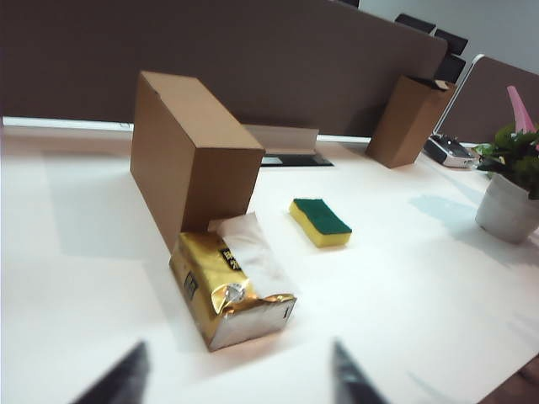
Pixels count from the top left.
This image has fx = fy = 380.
how far apart the tissue pack @ (231, 316) and the box @ (195, 159)
Round it.
Roughly 17 centimetres.
How far away does the potted plant @ (508, 212) sit from the point where this was shot? Round it.
Roughly 88 centimetres.
Which sits in front relative to the camera, the sponge @ (326, 231) or the box @ (195, 159)?
The box.
Give me the longest visible dimension of the sponge @ (326, 231). Round it.
Roughly 11 centimetres.
